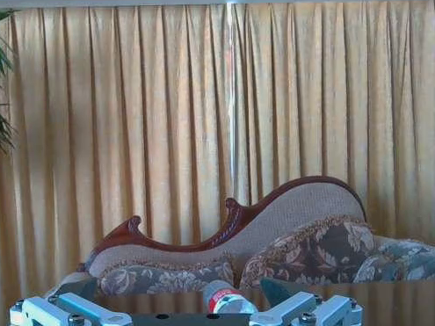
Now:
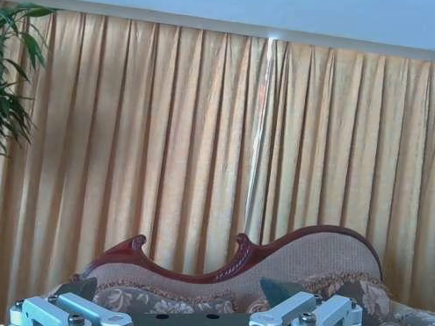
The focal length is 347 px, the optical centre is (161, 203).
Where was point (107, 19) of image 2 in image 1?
[65, 11]
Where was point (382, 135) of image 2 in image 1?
[350, 81]
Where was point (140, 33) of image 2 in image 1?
[100, 19]
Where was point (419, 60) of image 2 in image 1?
[376, 0]
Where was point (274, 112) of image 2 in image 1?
[243, 75]
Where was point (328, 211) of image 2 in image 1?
[309, 163]
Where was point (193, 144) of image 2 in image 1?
[171, 120]
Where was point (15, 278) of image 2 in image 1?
[24, 277]
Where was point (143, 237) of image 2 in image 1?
[138, 218]
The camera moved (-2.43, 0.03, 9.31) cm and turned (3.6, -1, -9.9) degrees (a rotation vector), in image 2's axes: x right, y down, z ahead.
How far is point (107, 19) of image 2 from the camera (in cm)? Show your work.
In image 1: (65, 11)
Lens distortion: small
With the camera's turn undone = (65, 11) rotated by (-3.6, 1, 9.9) degrees = (106, 27)
Shift in y = 27 - 19 = 8 px, too small to triangulate
Depth ≈ 243.3 cm
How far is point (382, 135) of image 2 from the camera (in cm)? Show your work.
In image 1: (350, 81)
Lens distortion: small
With the camera's turn undone = (350, 81) rotated by (-3.6, 1, 9.9) degrees = (371, 138)
Shift in x = 371 - 382 = -11 px
Pixels from centre = 371 - 161 = 210 px
Depth = (focal length · move right - pixels from centre · move ahead) / shift = (347 · (-2.43) - 210 · 9.31) / (-11) = (-843.21 - 1955.1) / (-11) = -2798.31 / (-11) = 254.4 cm
